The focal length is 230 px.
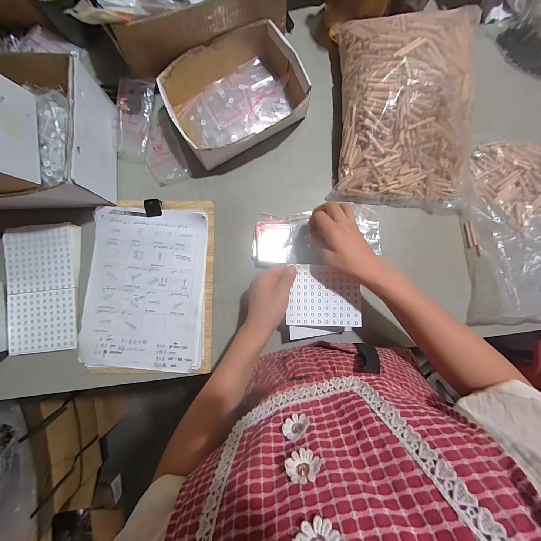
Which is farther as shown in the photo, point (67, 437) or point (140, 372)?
point (67, 437)

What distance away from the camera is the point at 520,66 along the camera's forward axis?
501mm

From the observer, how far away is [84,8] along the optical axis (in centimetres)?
30.9

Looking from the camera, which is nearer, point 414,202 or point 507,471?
point 507,471

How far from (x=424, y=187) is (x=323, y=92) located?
28.0 centimetres

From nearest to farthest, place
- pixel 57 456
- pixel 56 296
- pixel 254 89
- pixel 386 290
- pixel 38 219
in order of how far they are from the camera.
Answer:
pixel 386 290, pixel 254 89, pixel 56 296, pixel 38 219, pixel 57 456

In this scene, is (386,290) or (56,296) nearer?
(386,290)

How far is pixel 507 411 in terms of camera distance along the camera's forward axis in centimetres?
23.3

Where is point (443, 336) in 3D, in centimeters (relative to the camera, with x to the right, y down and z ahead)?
(22.9, 8.7, 30.7)

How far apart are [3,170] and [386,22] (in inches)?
25.53

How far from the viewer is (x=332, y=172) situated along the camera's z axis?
461 millimetres

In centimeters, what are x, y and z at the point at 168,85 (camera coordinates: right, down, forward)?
(-18.8, -33.9, 42.4)

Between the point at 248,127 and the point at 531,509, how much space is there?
1.811 feet

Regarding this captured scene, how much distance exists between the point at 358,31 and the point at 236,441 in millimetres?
653

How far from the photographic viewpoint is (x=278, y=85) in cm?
46.1

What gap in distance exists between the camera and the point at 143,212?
440 millimetres

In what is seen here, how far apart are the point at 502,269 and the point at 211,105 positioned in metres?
0.612

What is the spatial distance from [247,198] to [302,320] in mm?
254

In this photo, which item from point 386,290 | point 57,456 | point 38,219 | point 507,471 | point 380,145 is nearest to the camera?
point 507,471

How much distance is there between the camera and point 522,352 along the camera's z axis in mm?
1247

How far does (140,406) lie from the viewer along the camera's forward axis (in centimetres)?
124.3

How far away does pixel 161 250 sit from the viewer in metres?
0.433

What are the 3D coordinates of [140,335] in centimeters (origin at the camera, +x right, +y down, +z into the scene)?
(-23.9, 12.0, 42.3)
